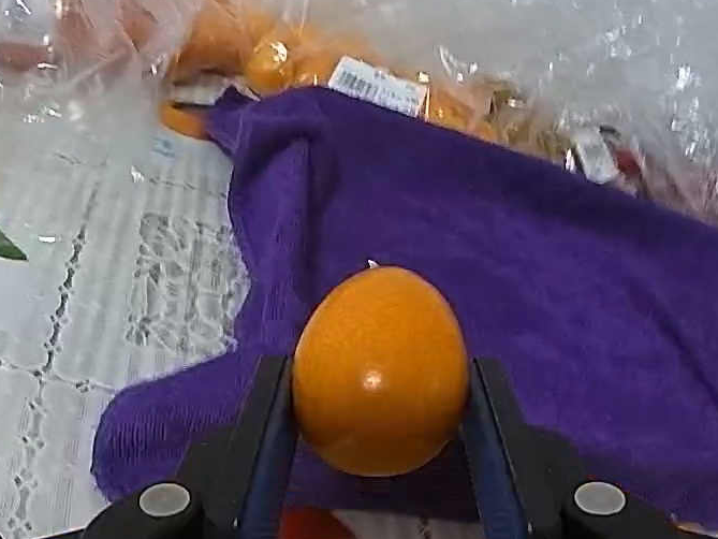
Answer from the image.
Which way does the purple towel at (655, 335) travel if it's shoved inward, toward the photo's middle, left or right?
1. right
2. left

2. left

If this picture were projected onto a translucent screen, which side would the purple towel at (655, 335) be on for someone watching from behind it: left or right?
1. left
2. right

1. left

